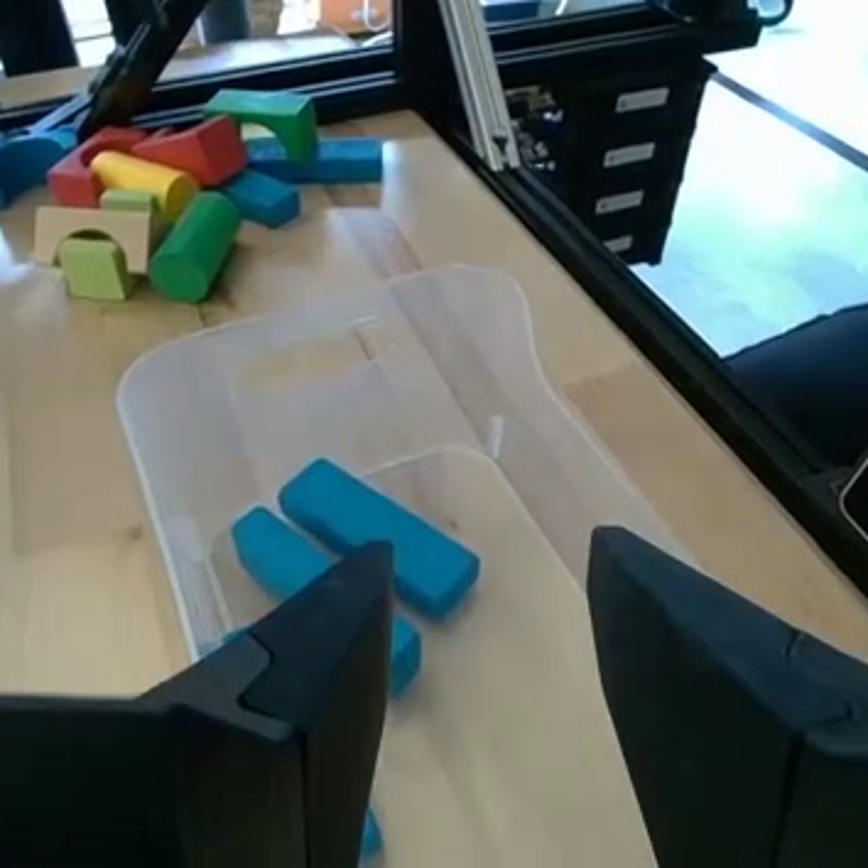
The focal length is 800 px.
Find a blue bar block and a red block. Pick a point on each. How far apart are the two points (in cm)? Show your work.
Blue bar block: at (263, 194), depth ≈ 45.1 cm
Red block: at (202, 148), depth ≈ 44.3 cm
Difference across the image ≈ 4.1 cm
Depth difference = 45.1 - 44.3 = 0.8 cm
Straight-line distance = √(difference across the image² + depth difference²) = √(4.1² + 0.8²) = 4.2 cm
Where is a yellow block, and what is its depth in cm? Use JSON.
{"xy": [131, 172], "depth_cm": 44.0}
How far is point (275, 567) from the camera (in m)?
0.264
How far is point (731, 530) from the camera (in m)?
0.299
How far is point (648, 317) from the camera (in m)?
0.381
